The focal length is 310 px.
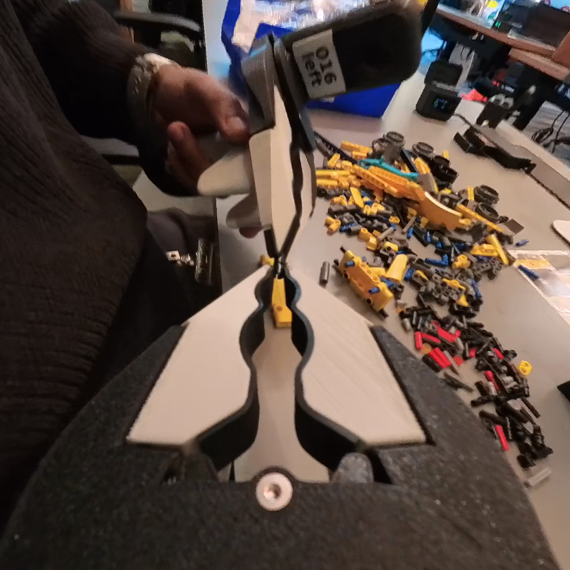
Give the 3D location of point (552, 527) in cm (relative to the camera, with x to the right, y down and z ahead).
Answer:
(16.0, 14.6, 17.7)

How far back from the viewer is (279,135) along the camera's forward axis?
0.551ft

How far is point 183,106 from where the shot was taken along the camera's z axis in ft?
0.749

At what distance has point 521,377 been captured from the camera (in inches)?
9.67

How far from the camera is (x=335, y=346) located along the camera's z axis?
0.088m

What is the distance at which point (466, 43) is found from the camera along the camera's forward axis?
2358 millimetres

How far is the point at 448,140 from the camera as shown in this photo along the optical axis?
2.030 ft

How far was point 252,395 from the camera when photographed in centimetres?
7.3

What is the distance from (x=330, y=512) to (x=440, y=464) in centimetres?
2.6

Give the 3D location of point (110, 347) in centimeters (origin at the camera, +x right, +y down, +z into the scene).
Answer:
(-10.7, 3.9, 18.5)

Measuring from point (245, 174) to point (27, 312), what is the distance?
0.123m

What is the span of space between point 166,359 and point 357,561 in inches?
2.44

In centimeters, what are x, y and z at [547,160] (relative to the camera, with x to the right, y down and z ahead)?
(56.4, -26.4, 67.6)

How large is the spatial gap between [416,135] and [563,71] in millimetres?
1888

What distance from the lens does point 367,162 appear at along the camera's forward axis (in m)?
0.420

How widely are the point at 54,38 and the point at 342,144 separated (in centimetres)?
34.8

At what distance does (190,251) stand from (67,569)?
0.355 m

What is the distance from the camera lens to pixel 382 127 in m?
0.575
